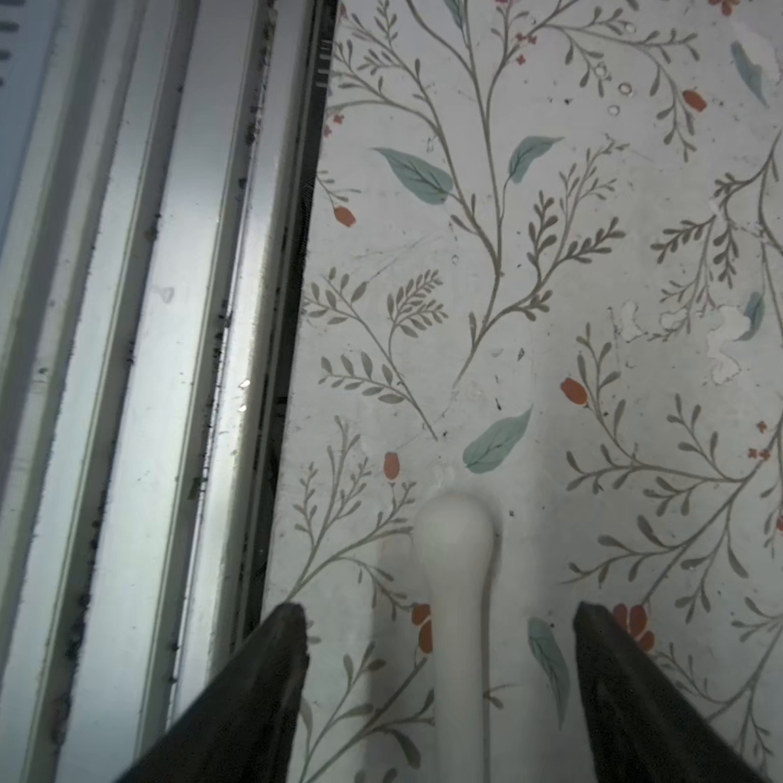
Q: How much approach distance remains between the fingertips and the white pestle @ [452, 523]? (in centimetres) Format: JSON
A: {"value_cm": 3.4}
